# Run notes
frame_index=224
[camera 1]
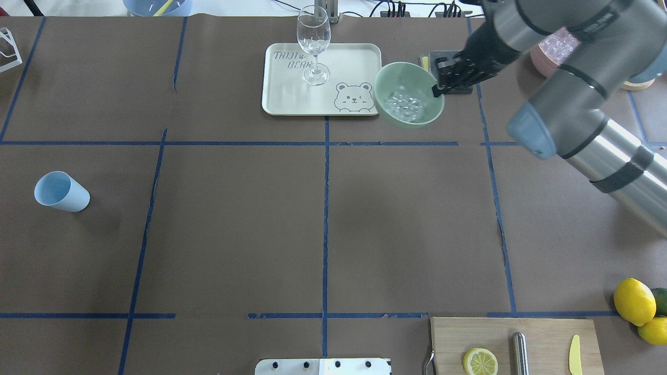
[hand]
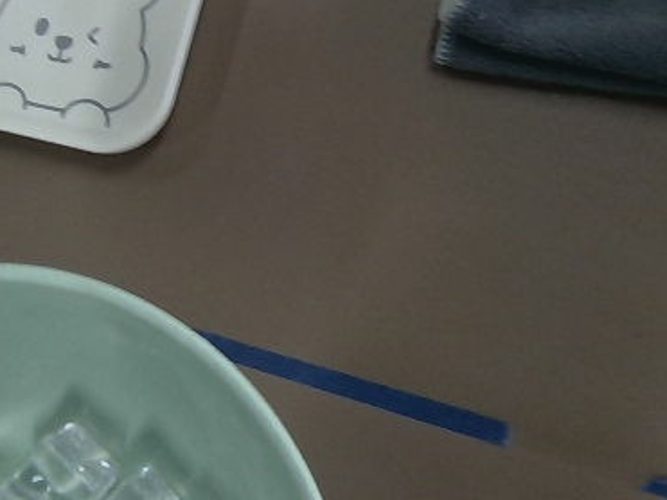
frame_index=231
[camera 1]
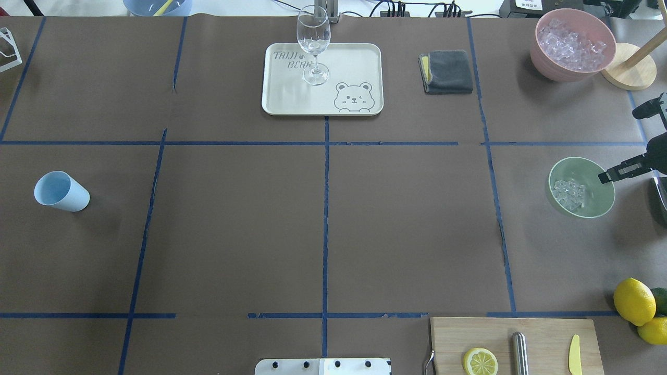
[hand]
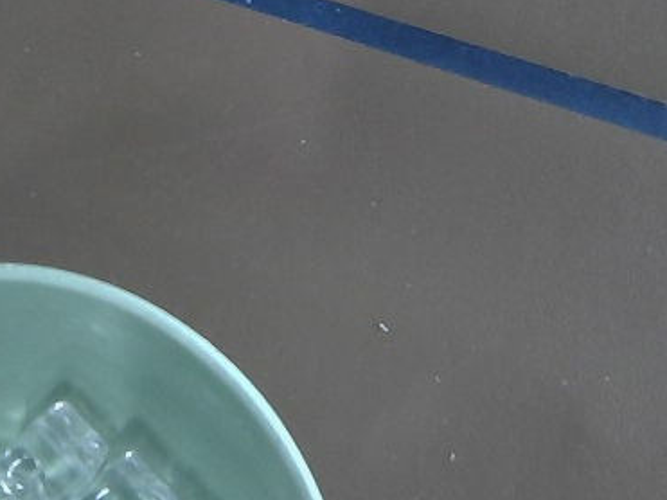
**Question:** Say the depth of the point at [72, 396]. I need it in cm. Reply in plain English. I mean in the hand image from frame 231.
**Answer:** 20.2 cm.

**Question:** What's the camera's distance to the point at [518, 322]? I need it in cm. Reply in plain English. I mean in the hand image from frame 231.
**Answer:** Somewhere near 24.3 cm.

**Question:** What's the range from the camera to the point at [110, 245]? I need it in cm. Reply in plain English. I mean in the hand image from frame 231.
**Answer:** Depth: 25.0 cm.

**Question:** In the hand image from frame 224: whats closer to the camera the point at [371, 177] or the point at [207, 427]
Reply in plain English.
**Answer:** The point at [207, 427] is nearer.

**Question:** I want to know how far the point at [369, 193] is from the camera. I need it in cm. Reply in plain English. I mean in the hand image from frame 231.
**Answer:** Maybe 24.6 cm.

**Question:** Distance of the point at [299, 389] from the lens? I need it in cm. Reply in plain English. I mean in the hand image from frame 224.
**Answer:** Depth: 36.9 cm.

